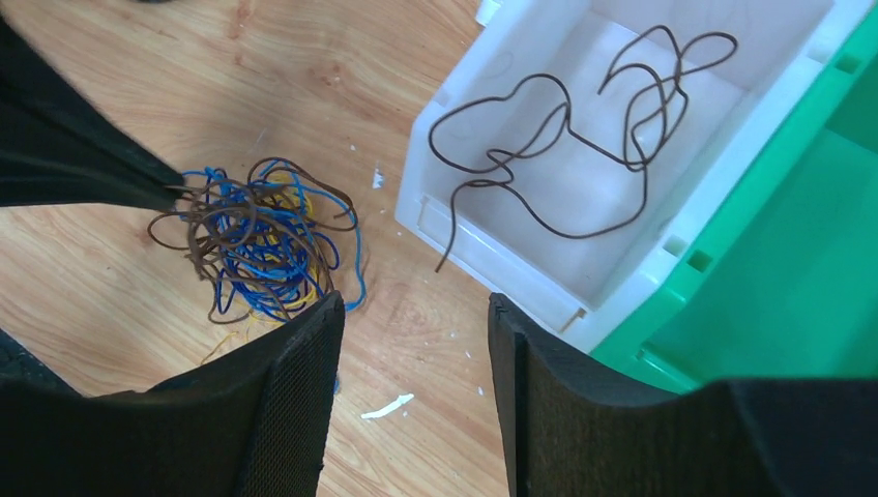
[request] On which side of the green bin near 760,310 does the gripper appear in the picture, right or left?
[reply] left
[request] To line up with the white bin near 785,35, should the gripper sidestep left or right?
[reply] right
[request] Moving the gripper 7.3cm ahead, are its fingertips carried past the white bin near 785,35?
[reply] no
[request] To get the white bin near 785,35 to the green bin near 760,310, which way does it have to go in the frame: down or up?
[reply] down
